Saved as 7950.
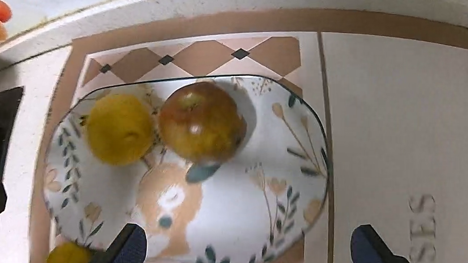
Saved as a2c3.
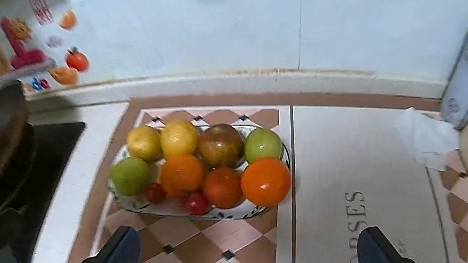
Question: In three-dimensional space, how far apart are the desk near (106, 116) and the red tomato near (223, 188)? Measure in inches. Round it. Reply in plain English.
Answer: The direct distance between the desk near (106, 116) and the red tomato near (223, 188) works out to 14 inches.

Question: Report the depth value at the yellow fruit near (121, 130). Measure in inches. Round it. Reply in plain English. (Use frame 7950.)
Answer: The range from the camera to the yellow fruit near (121, 130) is 8 inches.

